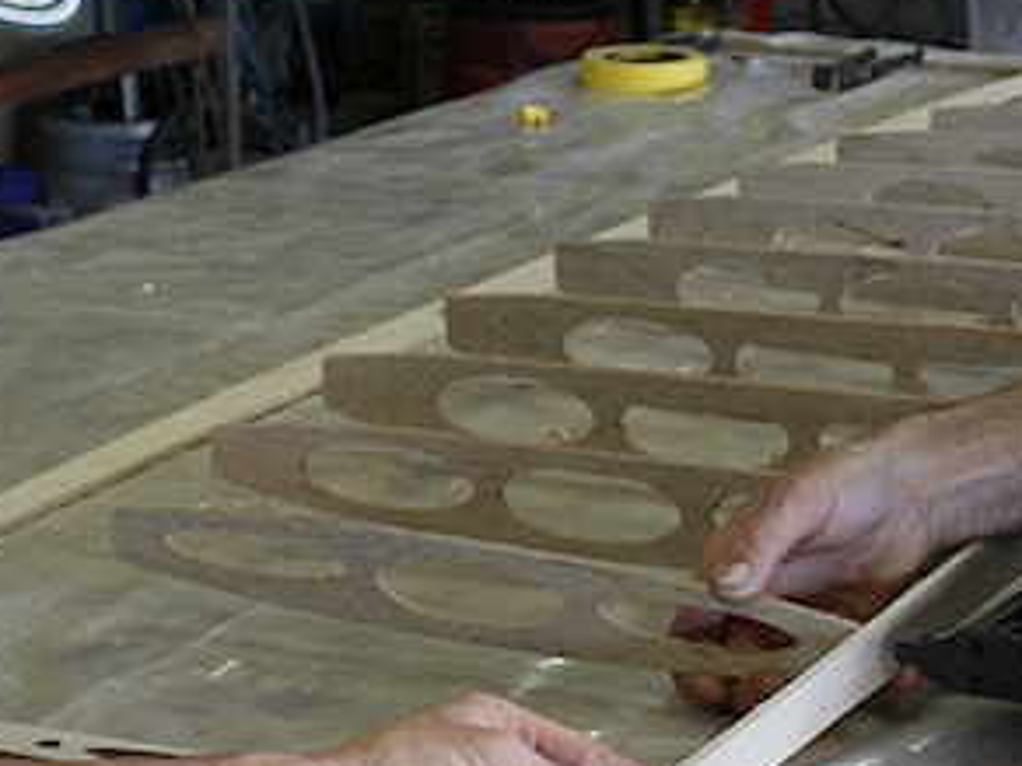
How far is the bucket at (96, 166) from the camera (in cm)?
762.1
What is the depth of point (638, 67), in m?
4.78
